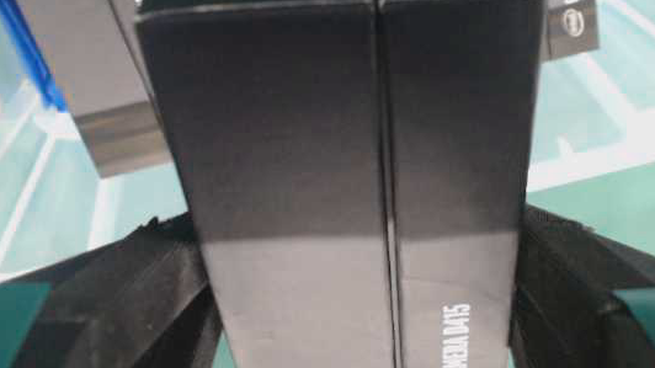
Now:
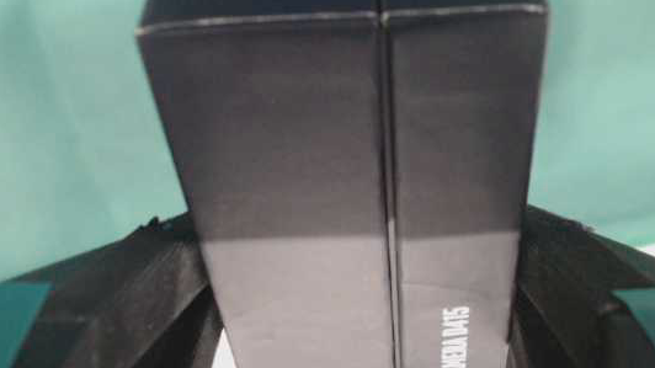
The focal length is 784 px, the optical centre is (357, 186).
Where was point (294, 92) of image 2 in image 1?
moved
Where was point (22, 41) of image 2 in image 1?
hidden
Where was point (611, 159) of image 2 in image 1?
hidden
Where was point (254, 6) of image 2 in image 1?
moved
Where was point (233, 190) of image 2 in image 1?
moved
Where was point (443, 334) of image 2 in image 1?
moved
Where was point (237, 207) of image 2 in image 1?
moved
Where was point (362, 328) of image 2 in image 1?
moved
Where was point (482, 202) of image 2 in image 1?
moved
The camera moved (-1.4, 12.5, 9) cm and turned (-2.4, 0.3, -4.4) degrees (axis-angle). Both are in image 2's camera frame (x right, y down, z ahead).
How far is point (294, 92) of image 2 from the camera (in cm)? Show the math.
Same point in image 1: it moved, so can't triangulate
Estimated depth ≈ 10.8 cm
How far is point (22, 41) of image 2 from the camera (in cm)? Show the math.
Same point in image 1: hidden, so can't triangulate
Estimated depth ≈ 39.9 cm
